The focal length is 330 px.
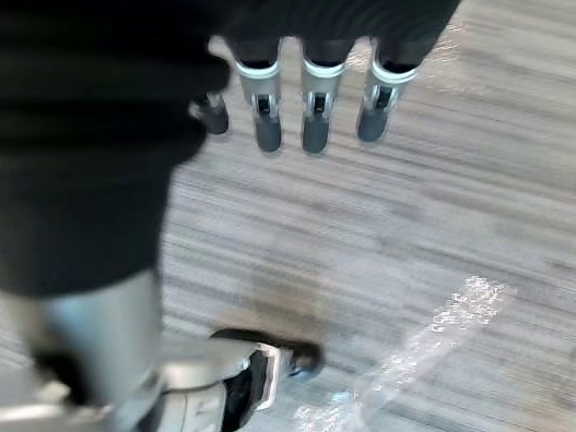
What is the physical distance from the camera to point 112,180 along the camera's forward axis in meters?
0.085

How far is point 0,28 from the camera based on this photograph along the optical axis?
0.209 feet

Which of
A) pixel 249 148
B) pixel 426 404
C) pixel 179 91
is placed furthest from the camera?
pixel 249 148

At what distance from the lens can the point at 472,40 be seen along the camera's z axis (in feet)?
2.020

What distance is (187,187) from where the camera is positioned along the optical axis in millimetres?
608

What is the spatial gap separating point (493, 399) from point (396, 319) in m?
0.180

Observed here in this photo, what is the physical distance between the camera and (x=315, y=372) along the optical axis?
0.508 metres

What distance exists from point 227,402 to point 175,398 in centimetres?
7.4

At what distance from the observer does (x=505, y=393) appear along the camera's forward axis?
47.7 cm

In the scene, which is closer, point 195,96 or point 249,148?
point 195,96

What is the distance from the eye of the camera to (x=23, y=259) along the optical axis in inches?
3.72

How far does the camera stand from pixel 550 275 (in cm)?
50.1

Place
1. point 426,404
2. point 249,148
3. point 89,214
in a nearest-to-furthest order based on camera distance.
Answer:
1. point 89,214
2. point 426,404
3. point 249,148

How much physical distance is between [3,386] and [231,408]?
0.656 feet

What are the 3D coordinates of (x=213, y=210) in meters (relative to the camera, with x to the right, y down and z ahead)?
(-0.132, -0.010, 0.591)

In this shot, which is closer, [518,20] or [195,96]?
[195,96]

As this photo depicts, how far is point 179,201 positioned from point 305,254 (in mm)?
248

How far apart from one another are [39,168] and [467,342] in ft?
1.880

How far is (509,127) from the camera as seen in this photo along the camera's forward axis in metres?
0.564

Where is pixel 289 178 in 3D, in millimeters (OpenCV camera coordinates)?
(2, -67, 588)

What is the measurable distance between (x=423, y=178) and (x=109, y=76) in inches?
21.77

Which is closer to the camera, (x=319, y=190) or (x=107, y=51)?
(x=107, y=51)

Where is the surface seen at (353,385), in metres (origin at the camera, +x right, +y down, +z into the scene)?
(0.102, 0.265, 0.503)
